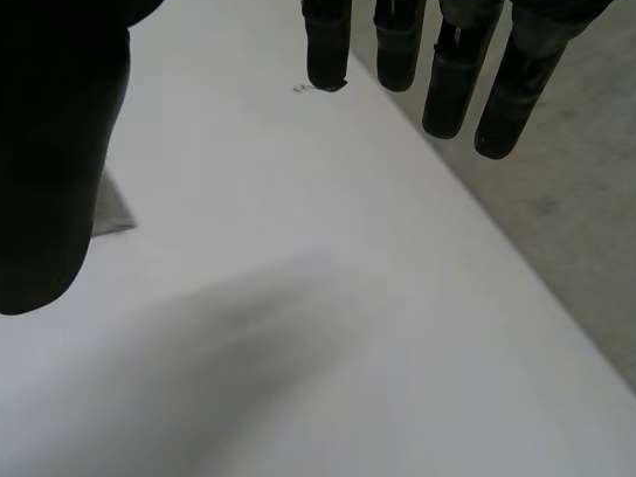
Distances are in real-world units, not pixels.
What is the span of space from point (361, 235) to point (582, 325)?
377mm

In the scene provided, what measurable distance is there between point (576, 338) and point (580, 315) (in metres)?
0.042

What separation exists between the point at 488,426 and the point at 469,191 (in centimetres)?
38.9

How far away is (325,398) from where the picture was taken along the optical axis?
33.5cm

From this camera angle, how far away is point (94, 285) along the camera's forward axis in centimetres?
29.1

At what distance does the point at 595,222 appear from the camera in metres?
0.608

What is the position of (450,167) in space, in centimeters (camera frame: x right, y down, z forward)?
(20.5, -10.9, 71.8)

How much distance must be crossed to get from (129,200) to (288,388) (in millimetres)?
184

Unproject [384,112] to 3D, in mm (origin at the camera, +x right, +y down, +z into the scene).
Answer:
(100, -190, 707)

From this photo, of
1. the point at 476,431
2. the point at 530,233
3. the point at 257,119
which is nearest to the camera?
the point at 476,431

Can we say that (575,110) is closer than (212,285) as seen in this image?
No

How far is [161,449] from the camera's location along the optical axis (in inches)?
9.99

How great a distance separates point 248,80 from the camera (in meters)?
0.548

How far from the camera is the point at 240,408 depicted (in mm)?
295

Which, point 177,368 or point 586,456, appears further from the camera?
point 586,456

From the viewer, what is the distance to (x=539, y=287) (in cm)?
64.0

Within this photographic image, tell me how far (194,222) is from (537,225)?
1.637 ft

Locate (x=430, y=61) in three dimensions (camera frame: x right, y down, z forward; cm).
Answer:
(17.1, -26.8, 70.6)

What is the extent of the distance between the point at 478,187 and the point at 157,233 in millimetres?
511

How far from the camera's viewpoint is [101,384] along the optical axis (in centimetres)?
25.7

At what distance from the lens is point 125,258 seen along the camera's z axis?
31.5 cm

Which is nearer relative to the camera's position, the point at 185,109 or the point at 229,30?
the point at 185,109

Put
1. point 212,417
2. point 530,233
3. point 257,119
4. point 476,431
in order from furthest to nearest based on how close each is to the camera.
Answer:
point 530,233 > point 257,119 > point 476,431 > point 212,417
